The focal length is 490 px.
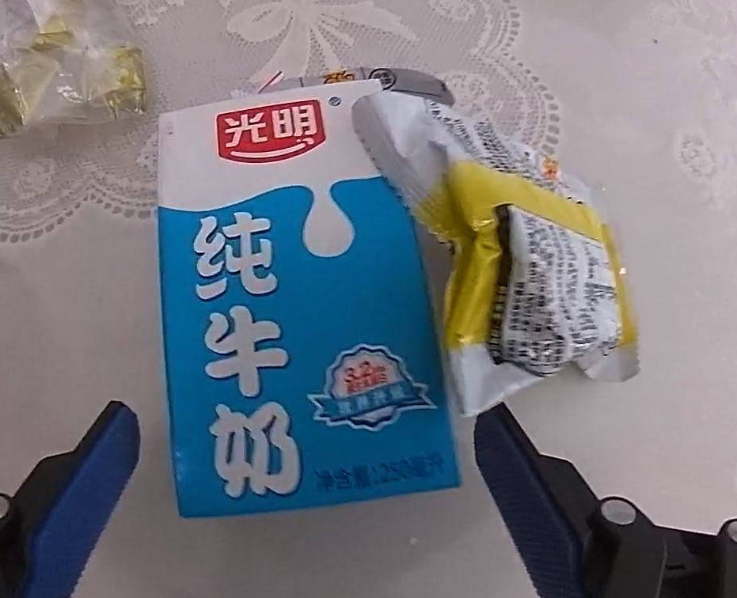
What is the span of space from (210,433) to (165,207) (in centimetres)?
5.7

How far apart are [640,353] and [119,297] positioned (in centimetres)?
18.2

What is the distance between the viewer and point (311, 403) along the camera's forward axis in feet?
0.342

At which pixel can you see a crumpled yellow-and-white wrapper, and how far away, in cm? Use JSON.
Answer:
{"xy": [522, 273], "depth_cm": 10.4}

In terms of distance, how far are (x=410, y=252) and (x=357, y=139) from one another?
0.033m

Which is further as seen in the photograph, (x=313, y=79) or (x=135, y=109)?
(x=135, y=109)

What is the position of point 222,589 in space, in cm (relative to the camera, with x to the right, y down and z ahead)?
(-4.3, 9.3, 13.0)

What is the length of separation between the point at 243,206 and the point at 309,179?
18 mm

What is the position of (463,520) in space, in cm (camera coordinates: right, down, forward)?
(3.1, 6.8, 13.9)

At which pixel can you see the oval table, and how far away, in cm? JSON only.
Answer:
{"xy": [616, 3], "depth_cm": 19.6}

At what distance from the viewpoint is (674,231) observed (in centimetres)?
16.6

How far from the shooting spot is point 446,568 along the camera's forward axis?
0.443ft

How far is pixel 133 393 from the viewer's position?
0.468ft

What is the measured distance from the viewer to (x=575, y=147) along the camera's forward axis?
172 millimetres

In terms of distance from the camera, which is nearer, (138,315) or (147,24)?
(138,315)

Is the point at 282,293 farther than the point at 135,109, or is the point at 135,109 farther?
the point at 135,109

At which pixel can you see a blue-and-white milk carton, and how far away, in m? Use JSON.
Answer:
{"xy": [290, 305], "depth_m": 0.110}

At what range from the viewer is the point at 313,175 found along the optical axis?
118 mm

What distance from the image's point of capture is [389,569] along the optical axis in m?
0.134

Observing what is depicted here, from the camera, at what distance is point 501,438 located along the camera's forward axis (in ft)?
0.330
